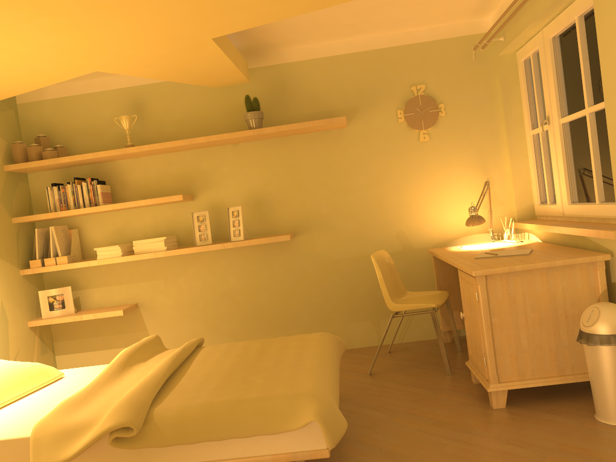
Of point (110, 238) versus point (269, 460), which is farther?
point (110, 238)

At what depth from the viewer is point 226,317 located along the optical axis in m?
4.30

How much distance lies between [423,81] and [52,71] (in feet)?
8.51

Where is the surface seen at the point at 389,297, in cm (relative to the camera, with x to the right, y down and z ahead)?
(54, 43, 350)

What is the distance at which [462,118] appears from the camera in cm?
412

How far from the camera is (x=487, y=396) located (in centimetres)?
292

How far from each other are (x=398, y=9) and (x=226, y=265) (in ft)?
7.48

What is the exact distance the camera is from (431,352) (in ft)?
12.7

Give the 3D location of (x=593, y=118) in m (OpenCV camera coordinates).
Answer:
(1.61, -0.64, 3.02)

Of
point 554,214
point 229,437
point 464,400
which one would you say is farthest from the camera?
point 554,214

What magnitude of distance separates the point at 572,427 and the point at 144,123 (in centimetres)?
357

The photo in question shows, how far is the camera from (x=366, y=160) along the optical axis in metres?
4.18

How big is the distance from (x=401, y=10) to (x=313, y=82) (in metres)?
0.86

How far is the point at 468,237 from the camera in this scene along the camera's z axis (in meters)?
4.16

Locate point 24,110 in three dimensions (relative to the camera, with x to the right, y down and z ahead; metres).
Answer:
(-2.29, -0.97, 4.33)

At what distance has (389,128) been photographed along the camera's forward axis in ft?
13.7

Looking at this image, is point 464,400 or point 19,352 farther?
point 19,352

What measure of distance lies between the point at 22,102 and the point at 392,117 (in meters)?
2.97

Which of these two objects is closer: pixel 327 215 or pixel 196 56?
pixel 196 56

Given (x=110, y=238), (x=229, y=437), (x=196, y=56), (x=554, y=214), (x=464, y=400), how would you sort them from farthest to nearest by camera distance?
(x=110, y=238)
(x=554, y=214)
(x=196, y=56)
(x=464, y=400)
(x=229, y=437)

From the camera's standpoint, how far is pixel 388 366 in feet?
12.1

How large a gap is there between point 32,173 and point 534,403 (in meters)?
3.99

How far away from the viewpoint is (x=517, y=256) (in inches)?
119
